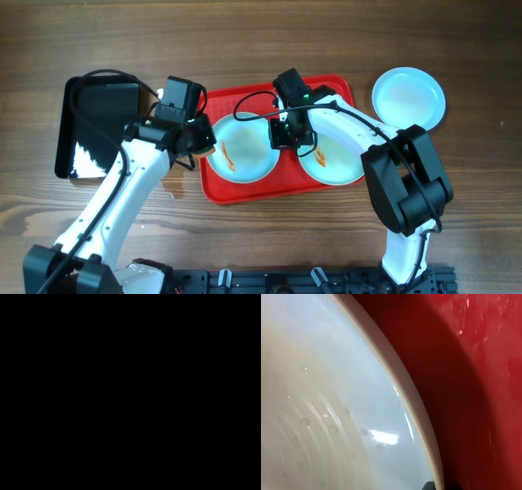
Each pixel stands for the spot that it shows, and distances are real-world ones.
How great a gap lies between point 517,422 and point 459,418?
1.7 cm

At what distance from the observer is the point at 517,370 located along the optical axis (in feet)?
0.229

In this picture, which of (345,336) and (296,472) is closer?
(345,336)

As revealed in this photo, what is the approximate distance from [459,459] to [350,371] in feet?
0.147

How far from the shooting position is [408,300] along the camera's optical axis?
0.077 meters

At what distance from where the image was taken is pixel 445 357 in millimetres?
78

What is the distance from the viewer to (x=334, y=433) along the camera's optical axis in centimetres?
11.1

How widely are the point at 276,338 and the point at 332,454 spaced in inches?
1.87

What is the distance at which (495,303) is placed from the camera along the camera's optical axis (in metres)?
0.066

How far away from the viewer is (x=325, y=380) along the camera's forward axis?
0.333ft

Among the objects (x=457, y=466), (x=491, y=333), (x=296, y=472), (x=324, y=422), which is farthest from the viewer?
(x=296, y=472)

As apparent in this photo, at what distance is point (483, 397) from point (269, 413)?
0.291 feet

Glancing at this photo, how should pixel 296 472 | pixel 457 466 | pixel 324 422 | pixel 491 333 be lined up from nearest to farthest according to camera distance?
pixel 491 333, pixel 457 466, pixel 324 422, pixel 296 472

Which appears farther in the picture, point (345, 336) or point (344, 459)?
point (344, 459)

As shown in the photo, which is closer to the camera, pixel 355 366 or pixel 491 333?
pixel 491 333

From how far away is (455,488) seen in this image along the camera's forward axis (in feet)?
0.270

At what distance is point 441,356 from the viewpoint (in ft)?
0.257

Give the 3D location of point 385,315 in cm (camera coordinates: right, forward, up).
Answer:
(-0.1, 8.2, 2.2)

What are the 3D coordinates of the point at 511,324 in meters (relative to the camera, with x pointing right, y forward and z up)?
(0.030, 0.066, 0.017)

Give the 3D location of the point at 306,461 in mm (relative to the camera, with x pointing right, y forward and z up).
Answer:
(-34, 126, -29)

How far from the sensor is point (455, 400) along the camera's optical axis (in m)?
0.082
